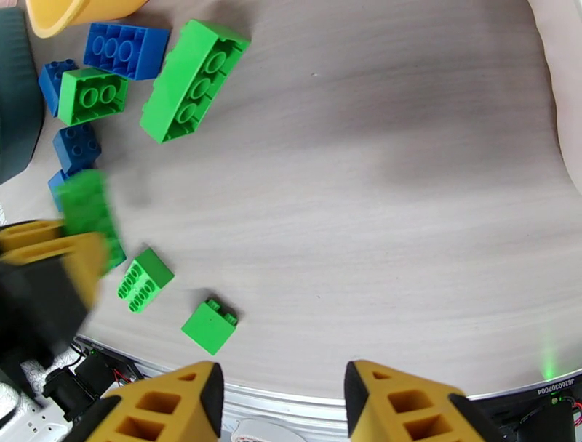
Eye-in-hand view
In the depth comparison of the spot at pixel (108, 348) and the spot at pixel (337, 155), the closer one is the spot at pixel (337, 155).
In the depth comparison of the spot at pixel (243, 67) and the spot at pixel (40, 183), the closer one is the spot at pixel (243, 67).
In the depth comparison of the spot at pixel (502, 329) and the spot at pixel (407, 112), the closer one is the spot at pixel (407, 112).
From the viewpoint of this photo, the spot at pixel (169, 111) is 12.9 cm away.
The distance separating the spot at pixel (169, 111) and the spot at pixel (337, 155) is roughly 8.3 cm.
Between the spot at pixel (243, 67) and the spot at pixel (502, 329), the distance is 21.5 cm.
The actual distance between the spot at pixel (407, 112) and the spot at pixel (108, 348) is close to 48.5 cm.
